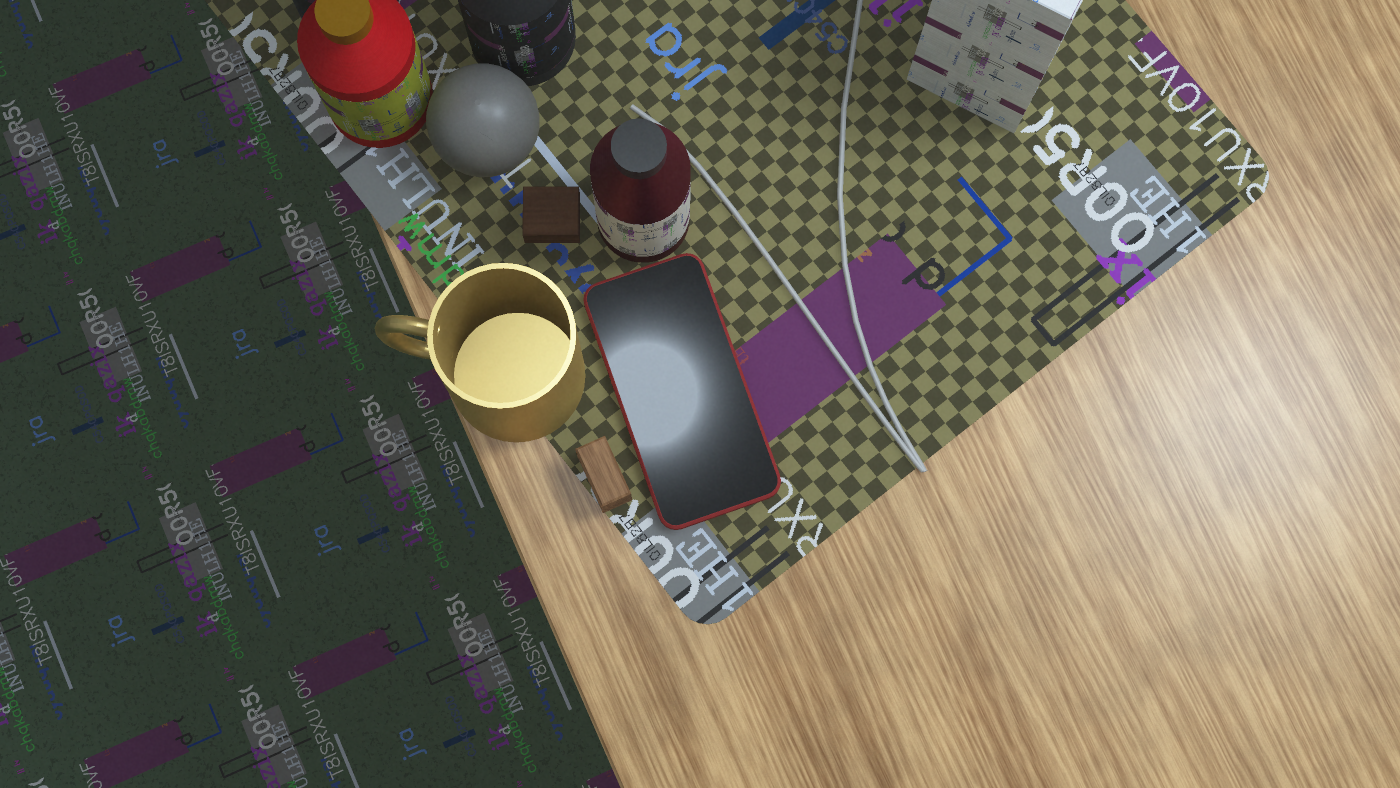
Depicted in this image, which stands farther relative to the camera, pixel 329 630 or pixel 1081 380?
pixel 329 630

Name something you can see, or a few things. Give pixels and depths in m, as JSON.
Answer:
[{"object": "phone", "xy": [681, 391], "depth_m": 1.229}, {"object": "ball", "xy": [482, 120], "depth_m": 1.200}]

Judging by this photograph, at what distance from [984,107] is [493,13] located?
304mm

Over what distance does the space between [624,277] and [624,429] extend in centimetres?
9.1

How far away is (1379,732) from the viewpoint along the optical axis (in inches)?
47.47

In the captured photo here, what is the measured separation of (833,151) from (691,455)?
0.679ft

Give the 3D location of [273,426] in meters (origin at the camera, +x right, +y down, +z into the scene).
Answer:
(-0.388, 0.030, 1.900)

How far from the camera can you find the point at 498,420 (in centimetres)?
116.0

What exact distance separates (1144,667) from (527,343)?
1.337ft

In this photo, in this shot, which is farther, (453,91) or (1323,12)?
(1323,12)

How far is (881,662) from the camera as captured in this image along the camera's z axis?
1211 mm

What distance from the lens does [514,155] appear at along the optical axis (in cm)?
121.8

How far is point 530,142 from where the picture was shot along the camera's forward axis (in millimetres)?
1224

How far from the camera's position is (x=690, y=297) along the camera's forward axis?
1.24 meters

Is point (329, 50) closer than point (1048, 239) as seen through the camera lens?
Yes

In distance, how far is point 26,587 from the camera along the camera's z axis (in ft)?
6.14

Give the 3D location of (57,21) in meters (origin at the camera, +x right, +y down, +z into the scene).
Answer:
(-0.606, -0.351, 1.970)

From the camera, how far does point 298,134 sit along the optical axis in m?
1.95
